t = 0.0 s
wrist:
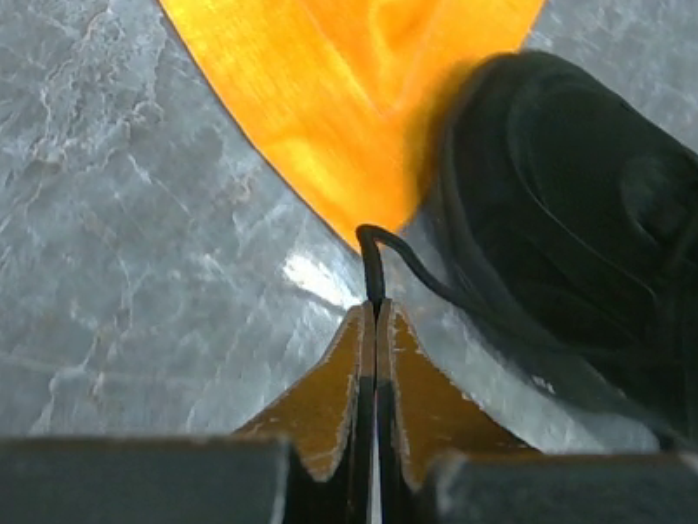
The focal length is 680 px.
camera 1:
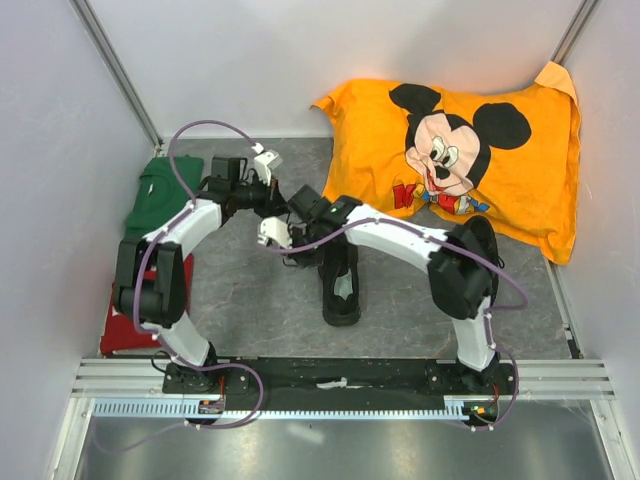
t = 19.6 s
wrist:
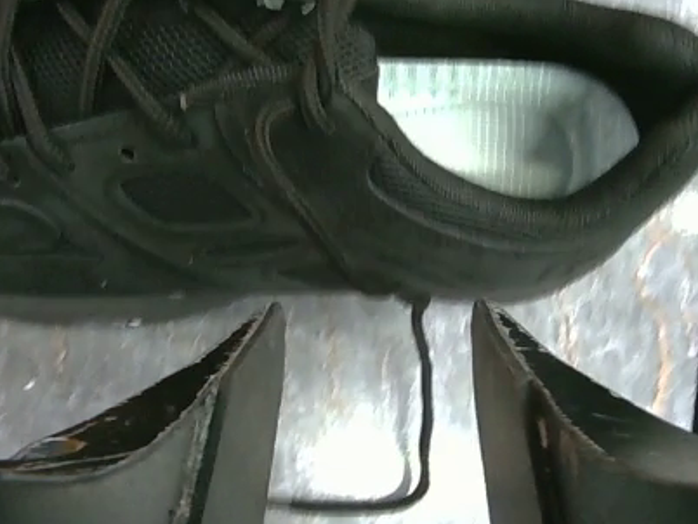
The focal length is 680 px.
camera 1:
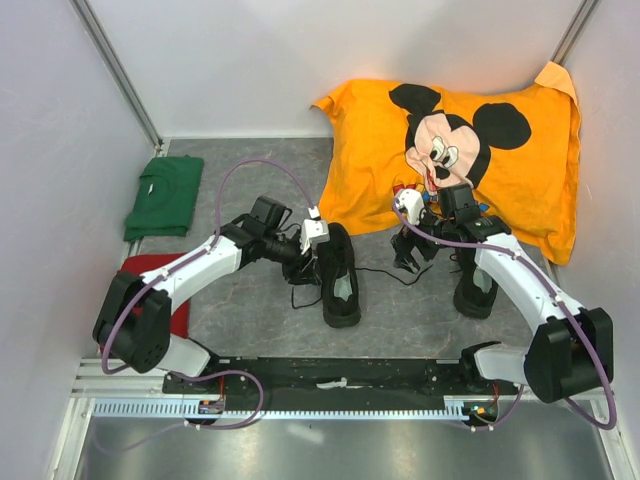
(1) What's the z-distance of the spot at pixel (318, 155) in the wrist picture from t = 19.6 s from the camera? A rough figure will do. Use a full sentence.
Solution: Relative to the camera, the spot at pixel (318, 155) in the wrist picture from t = 19.6 s sits at a depth of 0.15m.
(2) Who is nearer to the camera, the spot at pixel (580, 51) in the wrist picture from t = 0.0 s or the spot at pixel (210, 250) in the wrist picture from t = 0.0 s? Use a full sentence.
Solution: When the spot at pixel (580, 51) in the wrist picture from t = 0.0 s and the spot at pixel (210, 250) in the wrist picture from t = 0.0 s are compared by distance to the camera, the closer is the spot at pixel (210, 250) in the wrist picture from t = 0.0 s.
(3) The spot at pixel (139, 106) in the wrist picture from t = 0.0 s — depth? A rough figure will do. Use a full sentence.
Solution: In camera coordinates, the spot at pixel (139, 106) in the wrist picture from t = 0.0 s has a depth of 0.25m.
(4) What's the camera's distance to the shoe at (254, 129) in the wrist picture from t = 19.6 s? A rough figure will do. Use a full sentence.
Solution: The scene depth at the shoe at (254, 129) in the wrist picture from t = 19.6 s is 0.15m.
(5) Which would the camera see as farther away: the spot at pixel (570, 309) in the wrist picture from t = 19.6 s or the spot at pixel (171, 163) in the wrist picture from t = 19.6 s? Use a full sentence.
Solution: Comparing how far the spot at pixel (570, 309) in the wrist picture from t = 19.6 s and the spot at pixel (171, 163) in the wrist picture from t = 19.6 s are from the camera, the farther is the spot at pixel (570, 309) in the wrist picture from t = 19.6 s.
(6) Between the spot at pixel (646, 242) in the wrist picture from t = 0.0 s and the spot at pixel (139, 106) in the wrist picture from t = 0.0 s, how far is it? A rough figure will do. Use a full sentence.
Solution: The spot at pixel (646, 242) in the wrist picture from t = 0.0 s lies at a distance from the spot at pixel (139, 106) in the wrist picture from t = 0.0 s of about 0.19m.
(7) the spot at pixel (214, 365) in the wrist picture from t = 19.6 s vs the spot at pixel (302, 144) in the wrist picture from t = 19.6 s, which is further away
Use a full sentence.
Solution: Comparing the spot at pixel (302, 144) in the wrist picture from t = 19.6 s and the spot at pixel (214, 365) in the wrist picture from t = 19.6 s, the more distant object is the spot at pixel (302, 144) in the wrist picture from t = 19.6 s.
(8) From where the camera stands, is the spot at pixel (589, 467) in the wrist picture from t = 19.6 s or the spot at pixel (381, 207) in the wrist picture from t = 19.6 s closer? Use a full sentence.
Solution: In the comparison between the spot at pixel (589, 467) in the wrist picture from t = 19.6 s and the spot at pixel (381, 207) in the wrist picture from t = 19.6 s, the closer to the camera is the spot at pixel (589, 467) in the wrist picture from t = 19.6 s.
